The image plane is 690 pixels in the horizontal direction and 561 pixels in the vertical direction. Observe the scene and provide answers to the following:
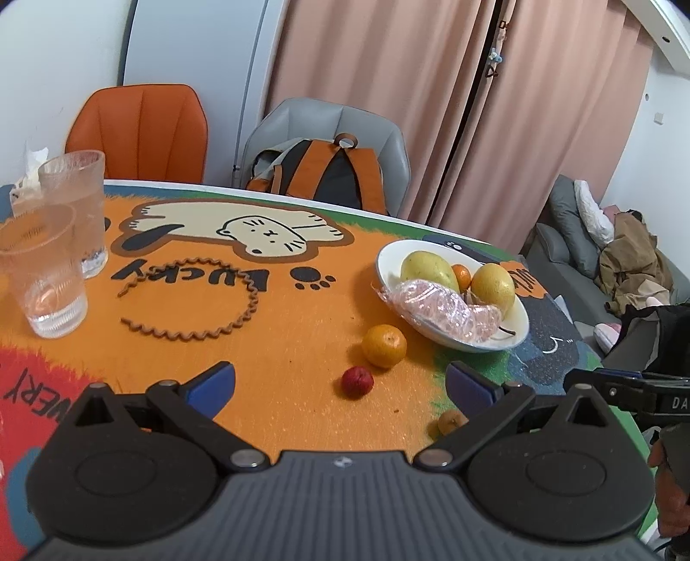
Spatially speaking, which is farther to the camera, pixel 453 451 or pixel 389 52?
pixel 389 52

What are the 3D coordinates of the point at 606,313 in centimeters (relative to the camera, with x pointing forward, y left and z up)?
(134.7, -149.4, -14.2)

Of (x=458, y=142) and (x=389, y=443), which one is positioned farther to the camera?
(x=458, y=142)

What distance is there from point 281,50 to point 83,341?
1.471 m

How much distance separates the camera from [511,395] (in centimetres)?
8.3

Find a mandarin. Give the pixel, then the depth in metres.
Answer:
(384, 346), 0.270 metres

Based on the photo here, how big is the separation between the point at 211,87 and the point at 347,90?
0.722 meters

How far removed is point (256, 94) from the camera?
91.4cm

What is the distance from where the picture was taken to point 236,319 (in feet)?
0.958

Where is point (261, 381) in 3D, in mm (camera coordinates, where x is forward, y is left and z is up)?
(244, 64, -75)

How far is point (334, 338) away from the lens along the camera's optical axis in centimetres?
30.5

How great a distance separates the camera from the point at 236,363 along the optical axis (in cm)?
25.2

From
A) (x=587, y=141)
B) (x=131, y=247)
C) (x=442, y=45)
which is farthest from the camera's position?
(x=587, y=141)

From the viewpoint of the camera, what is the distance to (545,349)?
1.244 ft

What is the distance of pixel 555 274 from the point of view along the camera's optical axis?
1676 mm

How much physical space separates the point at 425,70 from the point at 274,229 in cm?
138.5

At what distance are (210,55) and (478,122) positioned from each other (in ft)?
4.321

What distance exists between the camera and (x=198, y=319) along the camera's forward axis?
27.7 centimetres

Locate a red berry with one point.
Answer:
(357, 381)
